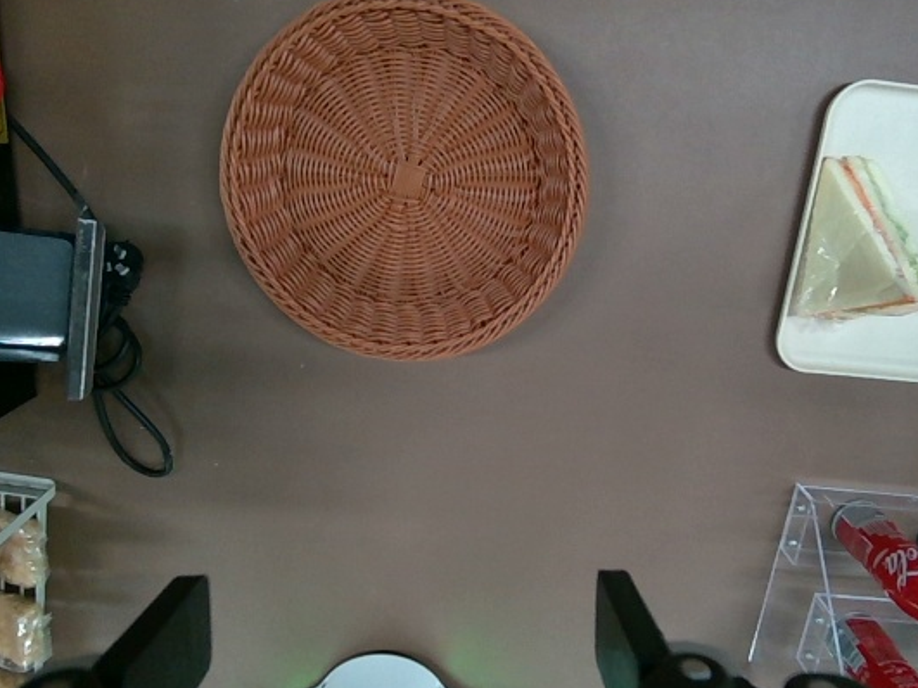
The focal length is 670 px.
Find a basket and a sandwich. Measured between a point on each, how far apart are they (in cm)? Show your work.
Basket: at (403, 154), depth ≈ 57.7 cm
Sandwich: at (865, 267), depth ≈ 57.1 cm
Difference across the image ≈ 40.7 cm
Depth difference = 57.7 - 57.1 = 0.6 cm
Distance = √(difference across the image² + depth difference²) = √(40.7² + 0.6²) = 40.7 cm
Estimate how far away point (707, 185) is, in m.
0.597
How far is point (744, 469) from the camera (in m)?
0.673
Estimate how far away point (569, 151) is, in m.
0.535
